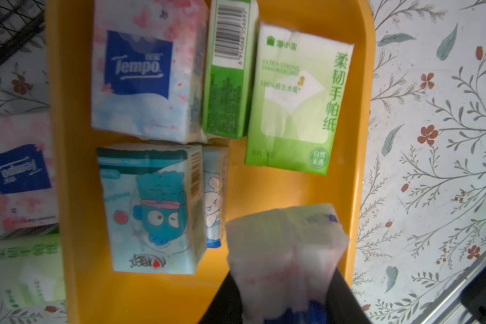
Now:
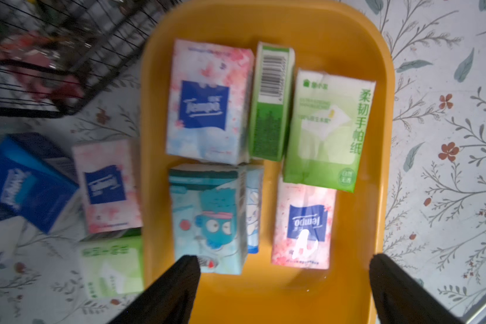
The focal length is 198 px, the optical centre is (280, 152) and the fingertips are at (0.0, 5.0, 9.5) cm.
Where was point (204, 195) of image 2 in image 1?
[143, 180]
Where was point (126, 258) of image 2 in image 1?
[54, 258]
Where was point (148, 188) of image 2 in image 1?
[65, 172]
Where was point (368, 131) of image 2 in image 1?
[344, 105]
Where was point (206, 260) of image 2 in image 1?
[150, 259]
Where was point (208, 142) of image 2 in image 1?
[147, 113]
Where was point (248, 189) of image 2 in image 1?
[205, 174]
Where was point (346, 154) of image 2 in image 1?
[318, 131]
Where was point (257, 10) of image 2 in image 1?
out of view
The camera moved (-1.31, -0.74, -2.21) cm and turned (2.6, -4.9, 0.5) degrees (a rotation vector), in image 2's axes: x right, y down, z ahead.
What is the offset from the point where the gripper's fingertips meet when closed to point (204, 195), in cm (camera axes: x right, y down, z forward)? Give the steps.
In image 1: (143, 180)
Lens distortion: small
Corrected for the turn = (143, 180) rotated by (-2.6, 4.9, -0.5) degrees = (166, 189)
Parallax in x = 166 - 204 = -38 px
Pixels from centre = 166 - 280 = -114 px
Depth = (focal length × move right - pixels from centre × move ahead) / parallax = (198 × (-1.31) - (-114) × (-2.21)) / (-38) = (-259.38 - 251.94) / (-38) = -511.32 / (-38) = 13.5 cm
Right of the camera ≈ -5.1 cm
Down from the camera ≈ 2.7 cm
From the fingertips = (right, down, depth) - fingertips = (-5.1, 2.7, 13.5) - (0.0, 5.0, 9.5) = (-5.1, -2.3, 4.0) cm
Is that point where the fingertips would close? no
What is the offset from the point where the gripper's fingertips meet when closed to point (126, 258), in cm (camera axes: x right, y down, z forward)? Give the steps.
In image 1: (54, 258)
Lens distortion: small
Corrected for the turn = (54, 258) rotated by (-2.6, 4.9, -0.5) degrees = (86, 262)
Parallax in x = 86 - 126 = -40 px
Pixels from centre = 86 - 280 = -194 px
Depth = (focal length × move right - pixels from centre × move ahead) / parallax = (198 × (-1.31) - (-194) × (-2.21)) / (-40) = (-259.38 - 428.74) / (-40) = -688.12 / (-40) = 17.2 cm
Right of the camera ≈ -13.4 cm
Down from the camera ≈ 8.6 cm
From the fingertips = (right, down, depth) - fingertips = (-13.4, 8.6, 17.2) - (0.0, 5.0, 9.5) = (-13.4, 3.6, 7.7) cm
Is that point where the fingertips would close? no
